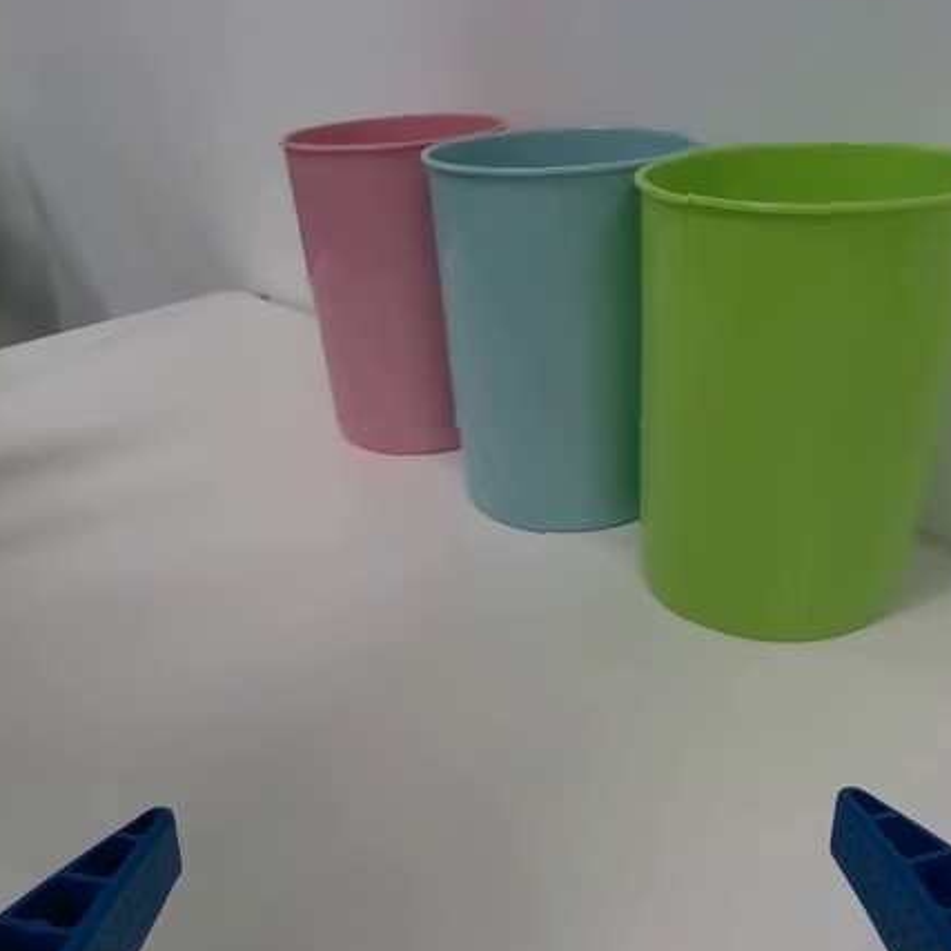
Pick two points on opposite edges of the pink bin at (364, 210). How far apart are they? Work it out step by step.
Physical span ≈ 26.3 cm
Opposite edges: (393, 116), (393, 451)
Span in the image = 451 − 116 = 335 px
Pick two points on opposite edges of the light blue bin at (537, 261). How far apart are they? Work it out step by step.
Physical span ≈ 26.3 cm
Opposite edges: (557, 130), (557, 528)
Span in the image = 528 − 130 = 398 px
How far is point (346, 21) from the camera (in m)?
0.74
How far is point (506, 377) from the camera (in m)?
0.52
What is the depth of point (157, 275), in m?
1.27
